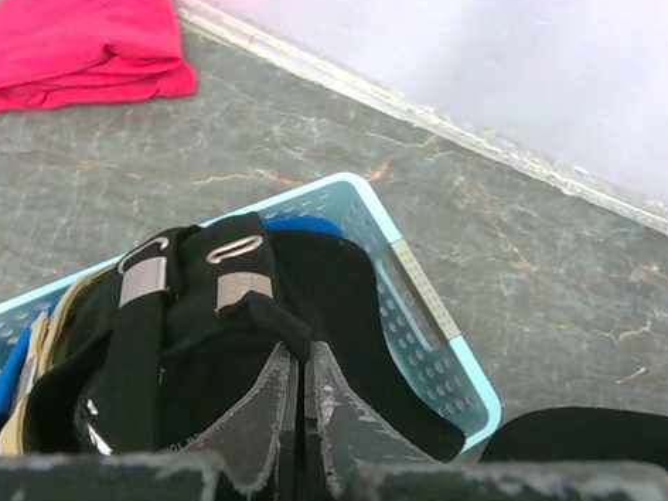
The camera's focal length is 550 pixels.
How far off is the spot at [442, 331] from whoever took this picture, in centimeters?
37.6 cm
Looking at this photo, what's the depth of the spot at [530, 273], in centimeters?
50.6 cm
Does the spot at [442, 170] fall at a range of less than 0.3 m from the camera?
No
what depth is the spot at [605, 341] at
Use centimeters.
49.3 cm
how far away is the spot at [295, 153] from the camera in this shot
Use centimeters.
51.0 cm
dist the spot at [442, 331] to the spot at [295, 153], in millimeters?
224 mm
